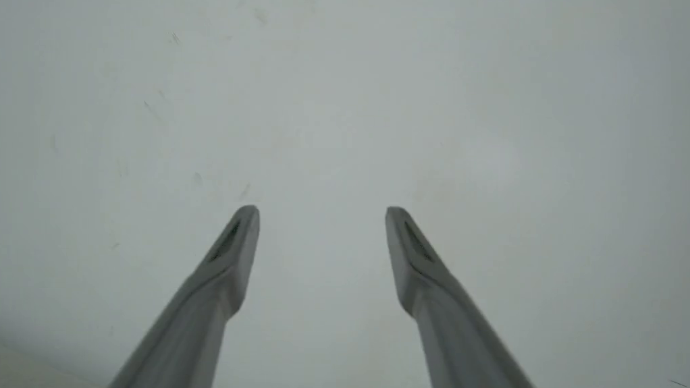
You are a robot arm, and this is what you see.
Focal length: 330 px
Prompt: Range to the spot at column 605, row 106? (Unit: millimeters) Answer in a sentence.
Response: The camera sees the spot at column 605, row 106 at a depth of 415 millimetres.

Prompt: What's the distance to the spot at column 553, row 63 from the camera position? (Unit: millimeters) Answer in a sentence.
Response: The spot at column 553, row 63 is at a depth of 401 millimetres.

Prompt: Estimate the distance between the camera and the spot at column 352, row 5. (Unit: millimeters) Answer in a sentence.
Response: Seen from the camera, the spot at column 352, row 5 lies at a depth of 375 millimetres.

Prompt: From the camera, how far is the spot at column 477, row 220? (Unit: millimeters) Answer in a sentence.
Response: The distance from the camera to the spot at column 477, row 220 is 438 millimetres.

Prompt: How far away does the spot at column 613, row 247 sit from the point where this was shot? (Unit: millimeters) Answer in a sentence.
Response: The z-distance from the camera to the spot at column 613, row 247 is 456 millimetres.

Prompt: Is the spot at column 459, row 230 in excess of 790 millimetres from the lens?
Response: No

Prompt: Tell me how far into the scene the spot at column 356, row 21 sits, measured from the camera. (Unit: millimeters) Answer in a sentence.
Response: The range from the camera to the spot at column 356, row 21 is 379 millimetres.

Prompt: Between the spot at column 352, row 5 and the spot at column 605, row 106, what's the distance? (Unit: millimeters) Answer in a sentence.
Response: Taking depth into account, the spot at column 352, row 5 and the spot at column 605, row 106 are 332 millimetres apart.

